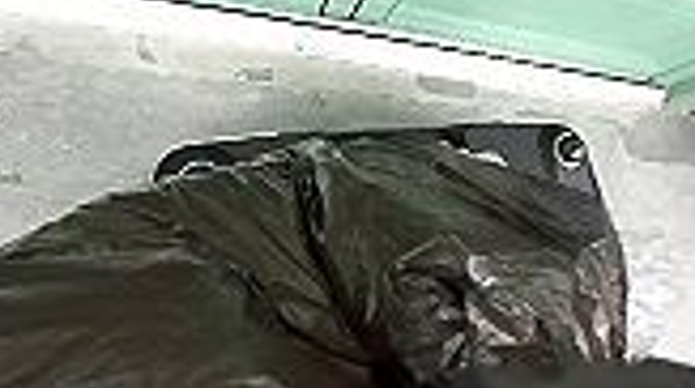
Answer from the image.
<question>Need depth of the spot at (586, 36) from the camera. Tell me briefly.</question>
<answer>92.5 centimeters from the camera.</answer>
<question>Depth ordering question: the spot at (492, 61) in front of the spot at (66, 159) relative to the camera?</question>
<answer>Nope.</answer>
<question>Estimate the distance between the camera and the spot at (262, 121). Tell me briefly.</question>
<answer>77.3 centimeters from the camera.</answer>
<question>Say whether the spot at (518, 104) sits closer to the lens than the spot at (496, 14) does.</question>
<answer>Nope.</answer>
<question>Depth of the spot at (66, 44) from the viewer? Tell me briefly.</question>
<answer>I'd estimate 68.8 centimeters.</answer>
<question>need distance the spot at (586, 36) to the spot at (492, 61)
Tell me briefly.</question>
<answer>My estimate is 22.3 centimeters.</answer>
